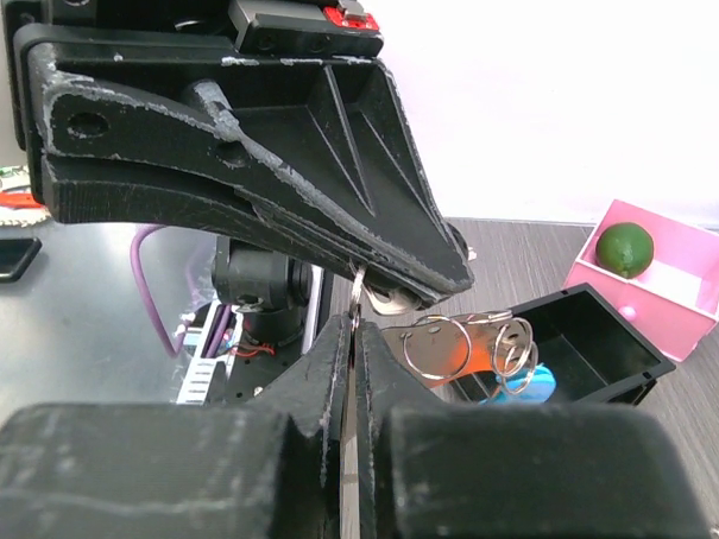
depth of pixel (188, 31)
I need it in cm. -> 12.8 centimeters
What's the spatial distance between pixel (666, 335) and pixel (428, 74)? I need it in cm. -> 43.2 centimeters
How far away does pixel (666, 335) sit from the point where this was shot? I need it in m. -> 0.510 meters
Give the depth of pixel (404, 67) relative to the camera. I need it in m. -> 0.619 meters
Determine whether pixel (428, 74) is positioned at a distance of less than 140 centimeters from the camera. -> yes
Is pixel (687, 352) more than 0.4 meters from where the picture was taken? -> yes
